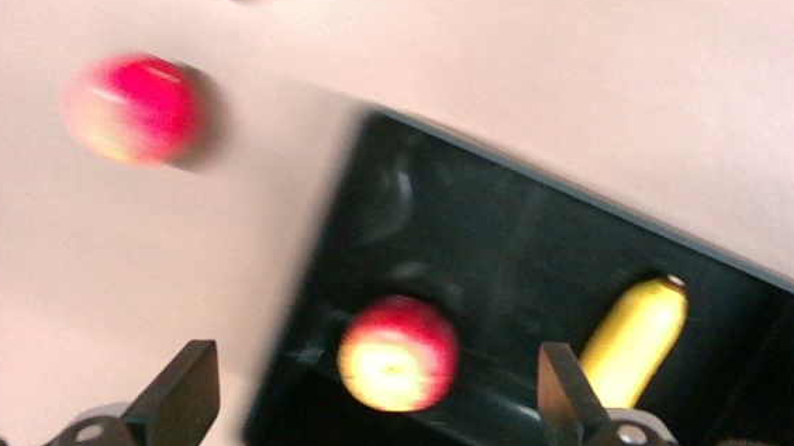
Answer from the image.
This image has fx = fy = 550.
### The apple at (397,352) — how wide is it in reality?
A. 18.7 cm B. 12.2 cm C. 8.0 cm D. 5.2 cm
C

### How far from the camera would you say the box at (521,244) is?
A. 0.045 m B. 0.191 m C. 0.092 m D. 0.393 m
D

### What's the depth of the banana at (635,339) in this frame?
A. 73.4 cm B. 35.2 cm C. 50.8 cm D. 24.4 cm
B

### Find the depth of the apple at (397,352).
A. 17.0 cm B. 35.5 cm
B

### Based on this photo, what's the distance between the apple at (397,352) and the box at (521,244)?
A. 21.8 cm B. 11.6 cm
B

